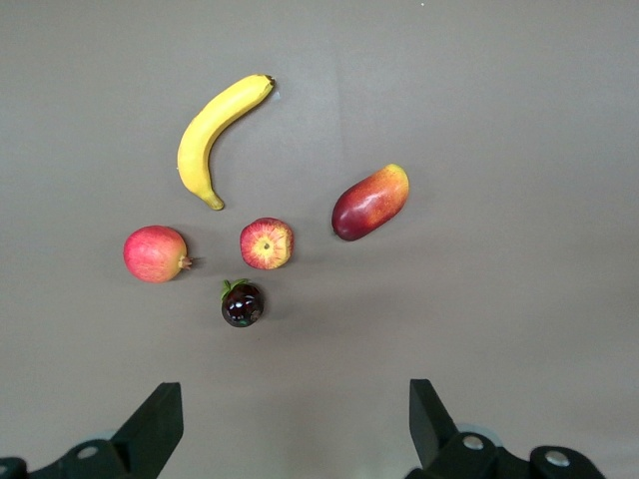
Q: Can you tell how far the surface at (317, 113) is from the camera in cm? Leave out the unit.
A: 52.2
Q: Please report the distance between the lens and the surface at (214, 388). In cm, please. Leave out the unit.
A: 60.0
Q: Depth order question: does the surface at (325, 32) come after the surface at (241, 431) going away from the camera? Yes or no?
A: no
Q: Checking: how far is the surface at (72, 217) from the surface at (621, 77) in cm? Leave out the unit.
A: 78.1
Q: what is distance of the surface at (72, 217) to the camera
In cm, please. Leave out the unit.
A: 54.4
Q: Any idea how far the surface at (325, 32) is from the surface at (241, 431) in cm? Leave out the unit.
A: 60.3
